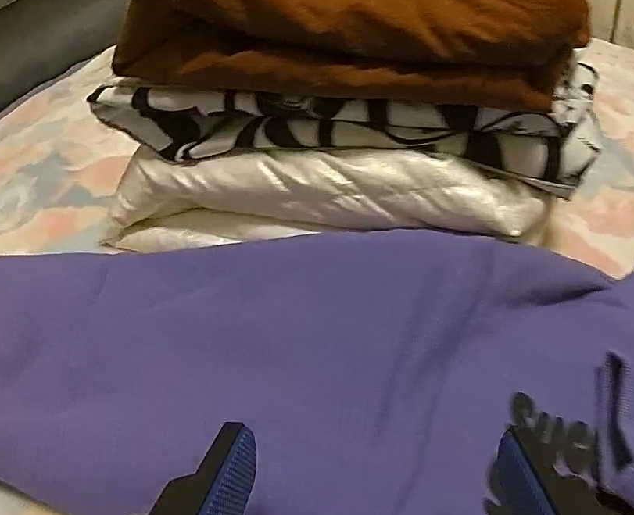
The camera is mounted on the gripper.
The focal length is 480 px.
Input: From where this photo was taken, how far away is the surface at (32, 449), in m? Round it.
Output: Around 0.17 meters
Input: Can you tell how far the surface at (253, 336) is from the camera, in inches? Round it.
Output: Around 9 inches
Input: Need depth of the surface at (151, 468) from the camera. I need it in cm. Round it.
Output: Around 17 centimeters
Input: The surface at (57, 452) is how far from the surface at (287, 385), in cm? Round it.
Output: Around 11 centimeters
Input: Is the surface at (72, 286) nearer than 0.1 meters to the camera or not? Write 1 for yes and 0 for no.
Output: 0
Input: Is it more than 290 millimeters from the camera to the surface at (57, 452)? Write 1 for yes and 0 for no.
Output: 0
